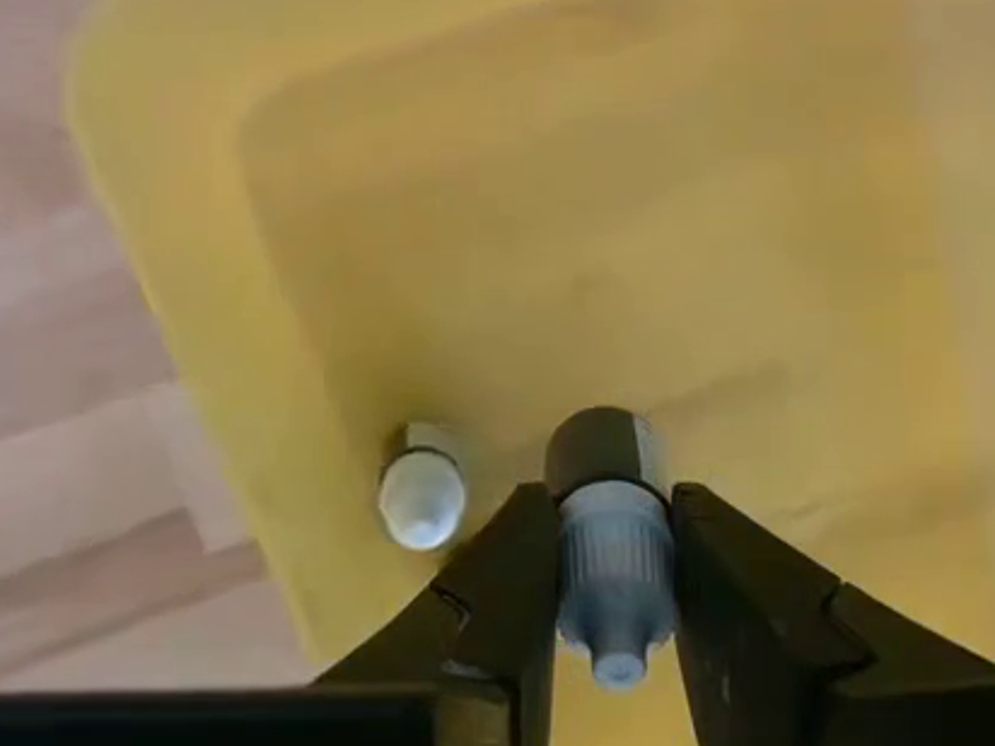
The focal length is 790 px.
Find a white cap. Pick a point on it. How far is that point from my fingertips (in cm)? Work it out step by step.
Where the fingertips would meet: at (628, 530), depth ~ 10.9 cm
White cap: at (423, 496), depth ~ 16.3 cm
Ahead = object depth - fingertip depth = 16.3 - 10.9 = 5.4 cm
Right of the fingertips ~ -3.7 cm
Down from the fingertips ~ 0.2 cm
Distance = sqrt(ahead**2 + right**2 + down**2) = sqrt(5.4**2 + (-3.7)**2 + 0.2**2) = 6.5 cm
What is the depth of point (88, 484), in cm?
18.6
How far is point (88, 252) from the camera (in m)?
0.174
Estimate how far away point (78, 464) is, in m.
0.185
